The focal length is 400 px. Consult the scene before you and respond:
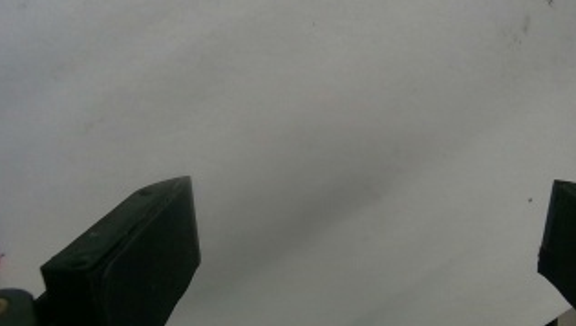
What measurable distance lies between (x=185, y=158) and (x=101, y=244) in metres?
0.08

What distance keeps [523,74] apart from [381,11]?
2.48 inches

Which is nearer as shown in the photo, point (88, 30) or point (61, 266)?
point (61, 266)

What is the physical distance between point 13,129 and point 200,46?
0.07 metres

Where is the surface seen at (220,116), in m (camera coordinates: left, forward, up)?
(0.025, 0.151, 0.017)

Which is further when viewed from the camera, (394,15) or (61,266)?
(394,15)

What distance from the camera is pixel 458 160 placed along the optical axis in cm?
15.4

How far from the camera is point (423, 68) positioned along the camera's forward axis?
15.0cm

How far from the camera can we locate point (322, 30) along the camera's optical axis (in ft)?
0.48

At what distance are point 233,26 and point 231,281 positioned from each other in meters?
0.10

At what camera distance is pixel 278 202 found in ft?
0.51

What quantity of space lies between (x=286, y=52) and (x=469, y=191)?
0.09m

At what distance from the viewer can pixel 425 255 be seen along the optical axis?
0.519 ft

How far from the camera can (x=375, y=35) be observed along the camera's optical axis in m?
0.15

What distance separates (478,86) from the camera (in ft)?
0.49

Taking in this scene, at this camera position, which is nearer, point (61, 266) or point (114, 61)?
point (61, 266)

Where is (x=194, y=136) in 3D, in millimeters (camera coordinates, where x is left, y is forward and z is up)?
(34, 152, 10)

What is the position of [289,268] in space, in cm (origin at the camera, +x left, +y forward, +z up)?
(-0.1, 15.8, -4.2)

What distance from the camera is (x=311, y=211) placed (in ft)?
0.51

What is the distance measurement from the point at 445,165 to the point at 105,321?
5.13 inches

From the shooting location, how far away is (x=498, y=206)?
0.16 m
